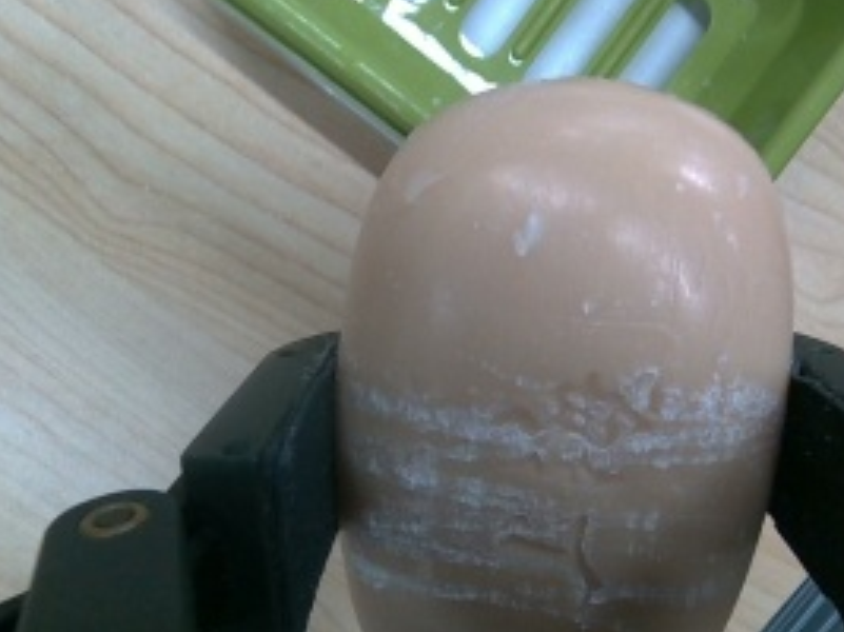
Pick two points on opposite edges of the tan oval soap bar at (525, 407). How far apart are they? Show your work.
True size ≈ 5.0 cm
Edge pixels: (339, 407), (782, 407)
Size in the image = 782 - 339 = 443 px
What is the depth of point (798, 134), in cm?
13.5
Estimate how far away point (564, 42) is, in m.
0.149
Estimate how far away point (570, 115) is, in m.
0.068
